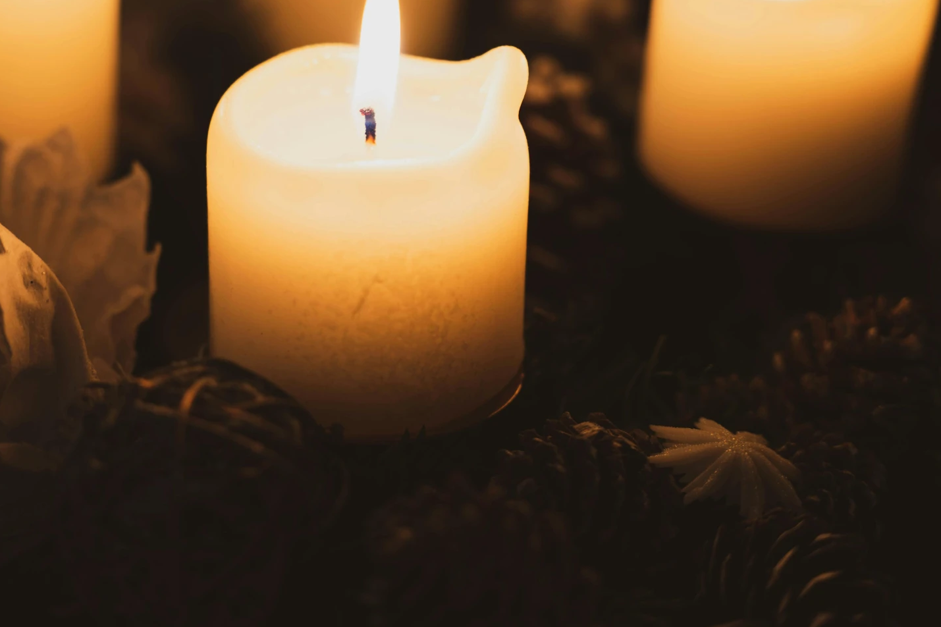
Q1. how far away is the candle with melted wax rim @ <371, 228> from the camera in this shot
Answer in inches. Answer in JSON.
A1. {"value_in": 15.6}

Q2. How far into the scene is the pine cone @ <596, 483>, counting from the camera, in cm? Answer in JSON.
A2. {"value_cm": 38.2}

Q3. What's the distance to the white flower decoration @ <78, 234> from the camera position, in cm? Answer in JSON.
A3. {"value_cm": 43.9}

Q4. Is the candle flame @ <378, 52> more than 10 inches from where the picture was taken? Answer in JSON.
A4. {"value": true}

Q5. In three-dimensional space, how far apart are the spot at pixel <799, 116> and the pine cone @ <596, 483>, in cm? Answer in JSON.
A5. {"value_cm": 12.5}

